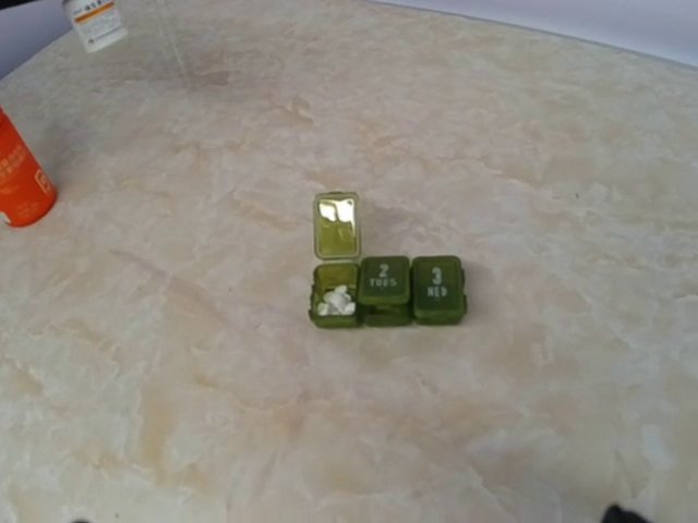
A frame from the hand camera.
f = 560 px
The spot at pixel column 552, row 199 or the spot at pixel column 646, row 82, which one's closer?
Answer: The spot at pixel column 552, row 199.
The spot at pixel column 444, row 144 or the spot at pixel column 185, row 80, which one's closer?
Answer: The spot at pixel column 444, row 144.
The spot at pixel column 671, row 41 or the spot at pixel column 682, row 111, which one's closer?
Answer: The spot at pixel column 682, row 111.
